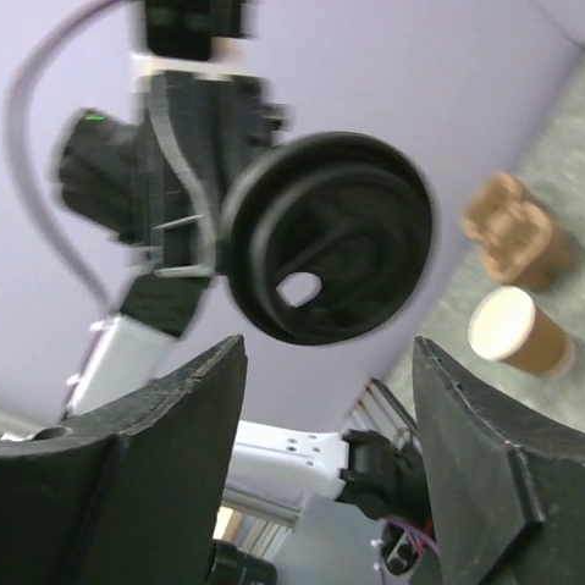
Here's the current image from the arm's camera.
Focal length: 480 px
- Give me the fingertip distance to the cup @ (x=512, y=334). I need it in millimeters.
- 426 millimeters
